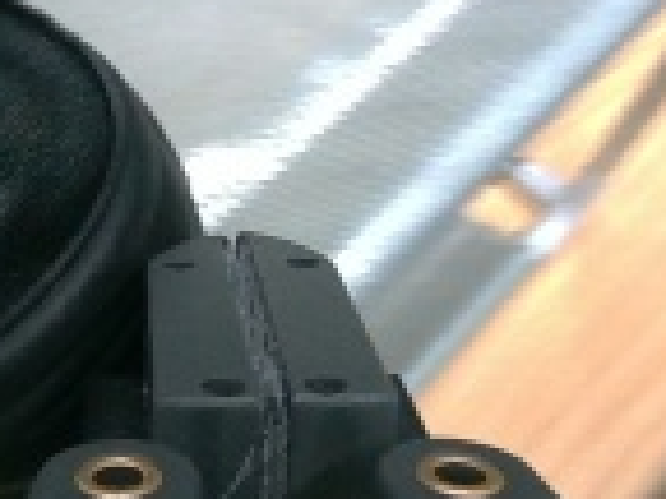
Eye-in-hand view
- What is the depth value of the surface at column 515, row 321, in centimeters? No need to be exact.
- 37 centimetres.
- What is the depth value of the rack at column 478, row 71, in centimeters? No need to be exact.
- 15 centimetres.
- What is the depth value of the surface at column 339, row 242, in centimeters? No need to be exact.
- 13 centimetres.
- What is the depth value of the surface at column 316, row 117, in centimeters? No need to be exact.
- 15 centimetres.
